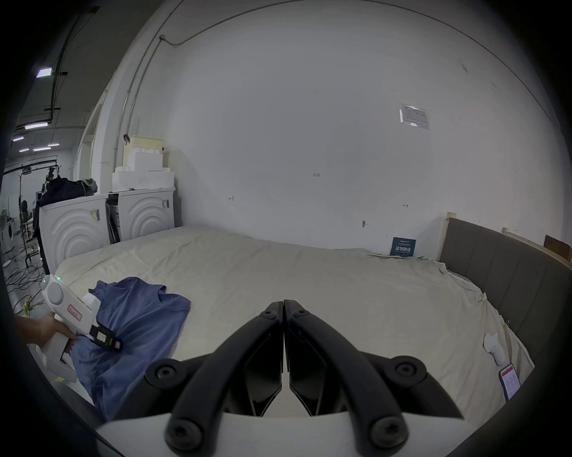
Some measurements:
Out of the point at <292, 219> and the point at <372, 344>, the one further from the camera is the point at <292, 219>.
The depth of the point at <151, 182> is 107.8 centimetres.
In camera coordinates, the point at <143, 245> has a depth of 78.2 centimetres.
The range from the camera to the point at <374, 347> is 31.2 centimetres.
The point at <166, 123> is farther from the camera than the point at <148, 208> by 29.4 centimetres.
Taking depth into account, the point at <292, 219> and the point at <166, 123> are 180.9 centimetres apart.
